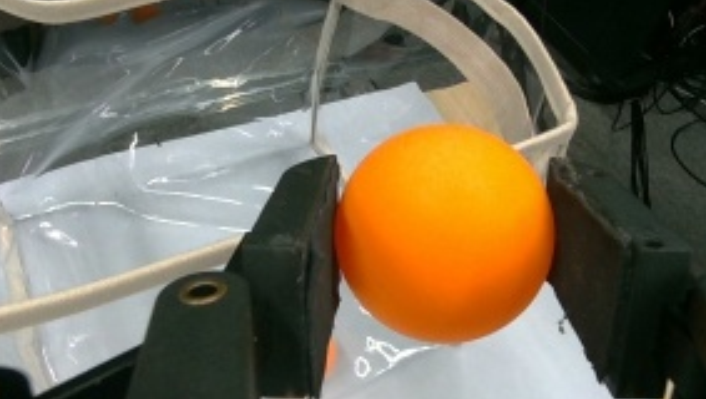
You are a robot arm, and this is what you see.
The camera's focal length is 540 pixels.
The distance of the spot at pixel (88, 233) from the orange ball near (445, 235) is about 36.4 cm.
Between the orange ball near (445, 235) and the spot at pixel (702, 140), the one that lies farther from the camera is the spot at pixel (702, 140).
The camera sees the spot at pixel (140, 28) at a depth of 27.5 cm.
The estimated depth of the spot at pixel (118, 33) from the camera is 27.2 cm.
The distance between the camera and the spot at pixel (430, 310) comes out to 8.5 cm.
